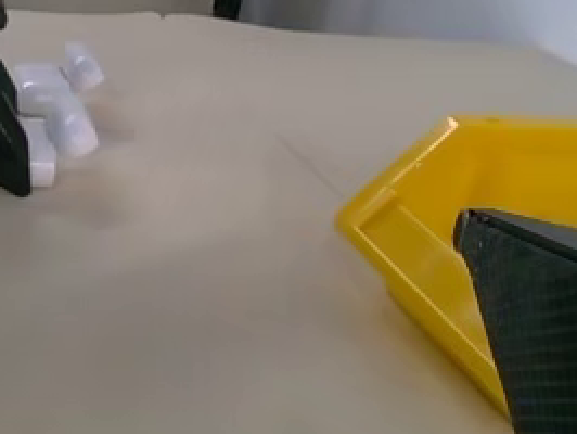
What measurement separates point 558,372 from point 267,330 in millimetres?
253

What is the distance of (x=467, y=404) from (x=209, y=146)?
22.4 centimetres

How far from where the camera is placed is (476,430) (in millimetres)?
312

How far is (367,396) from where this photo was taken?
0.315 meters

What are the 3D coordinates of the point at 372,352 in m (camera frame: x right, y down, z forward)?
(0.031, 0.052, 0.341)

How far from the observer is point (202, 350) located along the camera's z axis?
0.314 meters

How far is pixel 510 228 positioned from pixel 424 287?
23.9 centimetres

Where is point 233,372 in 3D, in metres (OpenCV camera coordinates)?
(-0.020, 0.055, 0.308)

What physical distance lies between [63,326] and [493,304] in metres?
0.230

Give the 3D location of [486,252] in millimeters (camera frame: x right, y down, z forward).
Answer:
(22, 4, 105)

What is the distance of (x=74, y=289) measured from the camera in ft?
1.077

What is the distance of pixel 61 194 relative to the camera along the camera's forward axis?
0.397 m

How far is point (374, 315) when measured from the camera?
0.367 m

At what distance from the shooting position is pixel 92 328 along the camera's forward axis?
309 mm

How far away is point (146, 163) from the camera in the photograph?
45.0 cm

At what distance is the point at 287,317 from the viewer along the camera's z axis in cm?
34.9

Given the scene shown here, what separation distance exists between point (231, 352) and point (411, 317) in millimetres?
89
